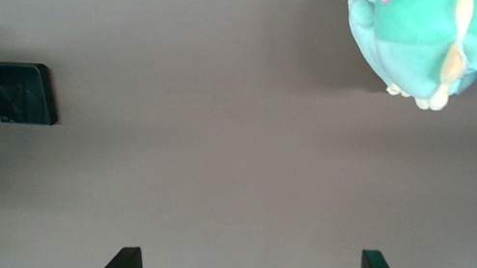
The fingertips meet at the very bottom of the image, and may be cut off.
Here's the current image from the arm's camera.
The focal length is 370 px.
Question: The plush toy, left of the hand or right of it?
Answer: Pretty sure it's right.

Question: How far should I advance the hand so its fingertips are level with the plush toy? Roughly is fine.
Answer: I'd say 125 mm.

